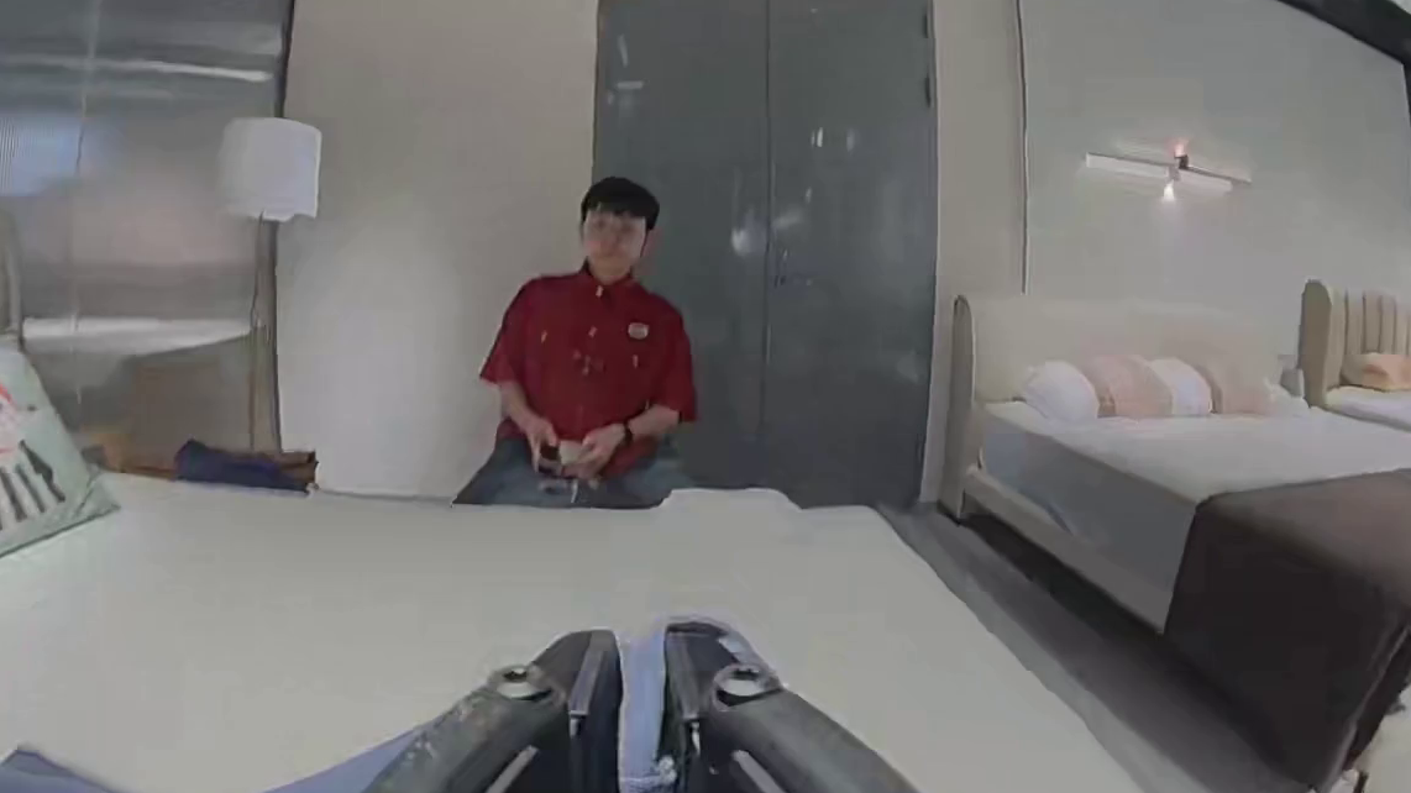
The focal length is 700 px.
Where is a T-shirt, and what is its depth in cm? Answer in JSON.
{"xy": [596, 351], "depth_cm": 173.4}
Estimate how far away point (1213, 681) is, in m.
1.114
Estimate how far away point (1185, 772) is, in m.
0.992
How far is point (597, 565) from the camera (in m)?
1.019
